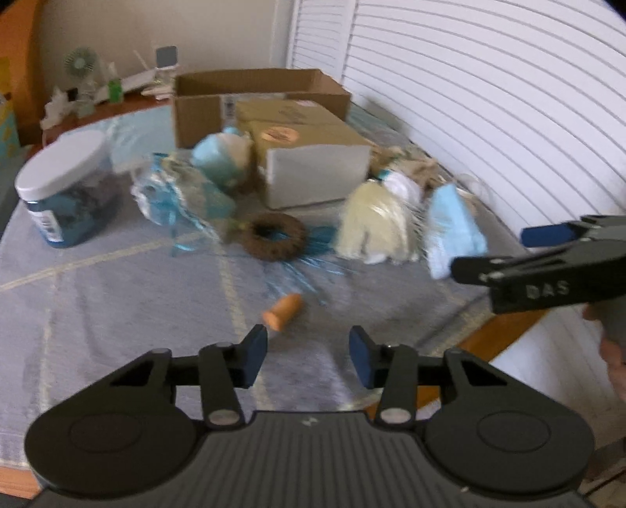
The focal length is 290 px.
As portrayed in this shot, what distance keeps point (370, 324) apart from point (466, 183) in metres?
0.286

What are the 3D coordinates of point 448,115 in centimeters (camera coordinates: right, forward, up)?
(20.0, 34.4, 21.1)

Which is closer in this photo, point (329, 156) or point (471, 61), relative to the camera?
point (329, 156)

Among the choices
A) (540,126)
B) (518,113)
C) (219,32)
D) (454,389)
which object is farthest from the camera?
(219,32)

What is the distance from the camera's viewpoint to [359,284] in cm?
21.0

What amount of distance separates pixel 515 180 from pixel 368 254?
233mm

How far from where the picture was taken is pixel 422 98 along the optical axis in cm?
37.9

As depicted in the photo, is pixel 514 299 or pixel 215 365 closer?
pixel 215 365

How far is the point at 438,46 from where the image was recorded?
0.309m

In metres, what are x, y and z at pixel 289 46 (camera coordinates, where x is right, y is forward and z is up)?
(-0.070, 0.819, 0.765)

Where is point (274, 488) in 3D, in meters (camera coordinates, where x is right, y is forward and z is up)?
(-0.006, 0.039, -0.039)

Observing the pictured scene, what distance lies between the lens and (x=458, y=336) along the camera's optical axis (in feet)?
0.591

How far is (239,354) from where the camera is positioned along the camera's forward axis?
3.99 inches

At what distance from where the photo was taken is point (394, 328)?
18.8cm

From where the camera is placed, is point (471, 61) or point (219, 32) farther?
point (219, 32)

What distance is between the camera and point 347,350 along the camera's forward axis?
177 mm

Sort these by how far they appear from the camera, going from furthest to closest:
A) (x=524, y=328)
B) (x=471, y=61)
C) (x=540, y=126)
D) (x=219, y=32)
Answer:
(x=219, y=32)
(x=471, y=61)
(x=540, y=126)
(x=524, y=328)

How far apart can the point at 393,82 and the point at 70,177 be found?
19.30 inches

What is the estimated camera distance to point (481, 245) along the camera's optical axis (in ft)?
0.683

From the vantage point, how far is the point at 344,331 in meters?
0.185

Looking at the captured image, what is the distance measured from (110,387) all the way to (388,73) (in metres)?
0.557

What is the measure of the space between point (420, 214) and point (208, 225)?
17.6 centimetres

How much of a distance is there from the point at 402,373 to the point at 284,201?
0.632 ft
